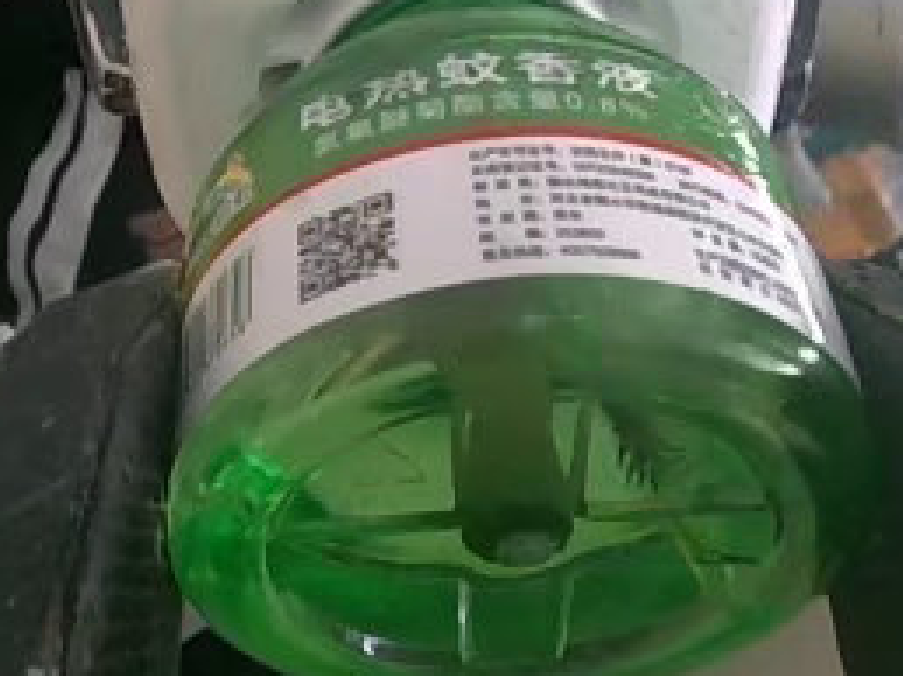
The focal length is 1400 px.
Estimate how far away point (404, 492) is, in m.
0.076
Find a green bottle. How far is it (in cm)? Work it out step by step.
Pixel: (530, 439)
Edge pixels: (185, 326), (852, 374)
Span in pixels = √((852 - 185)² + (374 - 326)²) = 669 px
True span ≈ 3.7 cm
Distance = focal length × true span / span in pixels = 1400 × 3.7 / 669 = 7.7 cm
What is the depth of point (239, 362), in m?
0.075
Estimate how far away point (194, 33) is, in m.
0.105
